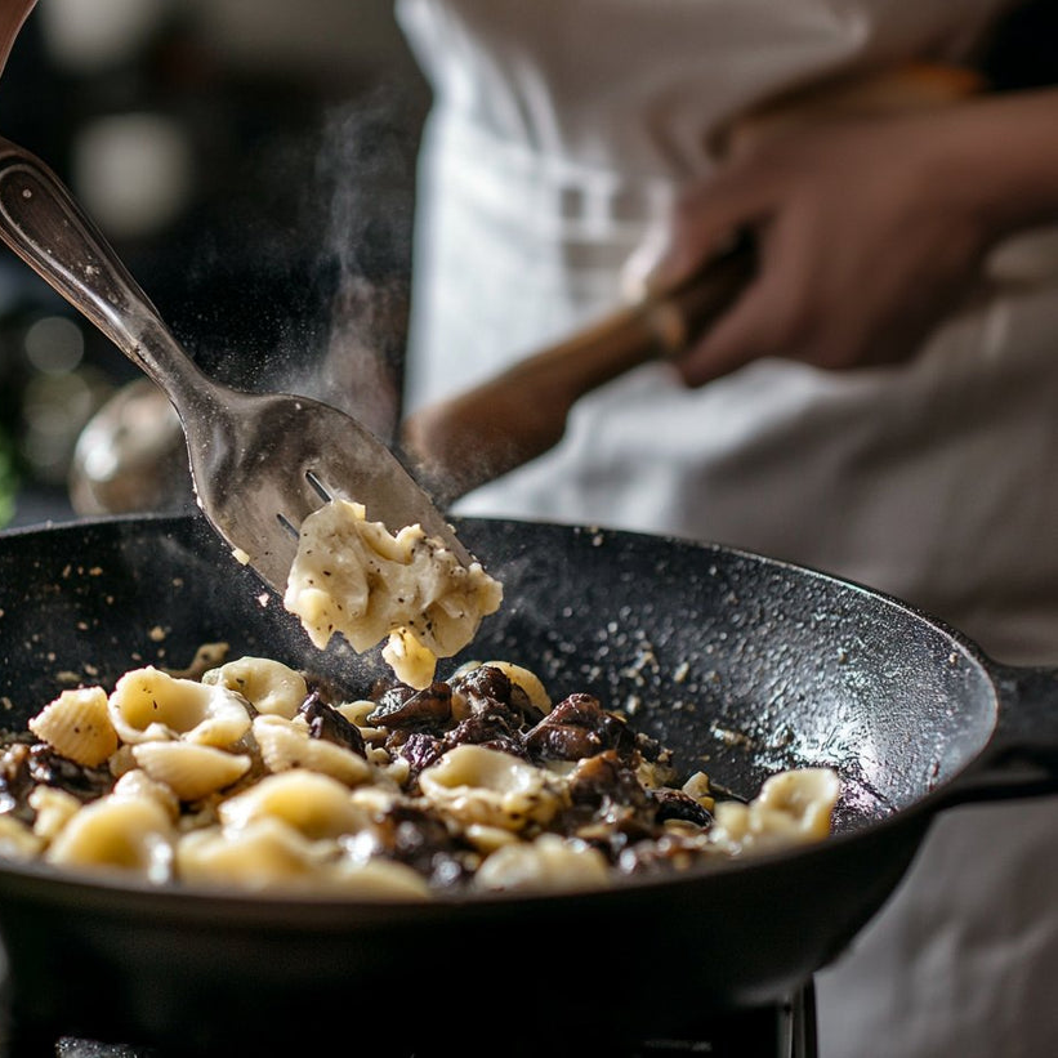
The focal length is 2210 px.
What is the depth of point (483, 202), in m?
0.788
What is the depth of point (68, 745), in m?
0.508
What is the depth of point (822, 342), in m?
0.693
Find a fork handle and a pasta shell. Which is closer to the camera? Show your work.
Fork handle: at (59, 240), depth ≈ 52.2 cm
Pasta shell: at (250, 858), depth ≈ 42.4 cm
Depths: 42.4 < 52.2
Closer: pasta shell
